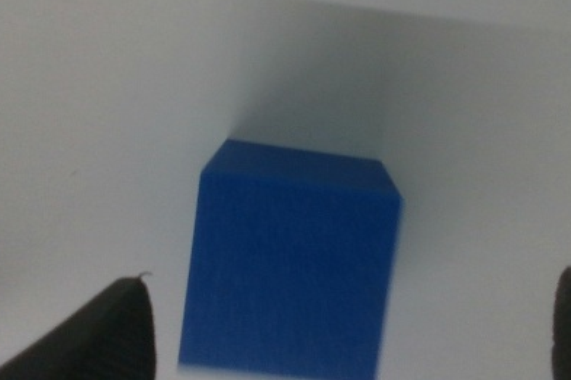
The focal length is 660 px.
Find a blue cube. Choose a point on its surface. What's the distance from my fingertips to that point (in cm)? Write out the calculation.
Where the fingertips would meet: pixel (351, 326), depth ≈ 11.9 cm
Blue cube: pixel (294, 263), depth ≈ 16.7 cm
Forward = object depth - fingertip depth = 16.7 - 11.9 = 4.8 cm
Right of the fingertips ≈ -1.3 cm
Down from the fingertips ≈ -0.4 cm
Straight-line distance = √(forward² + right² + down²) = √(4.8² + (-1.3)² + (-0.4)²) = 5.0 cm
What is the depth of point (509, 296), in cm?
21.8
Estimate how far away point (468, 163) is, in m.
0.210
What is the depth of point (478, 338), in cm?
22.0
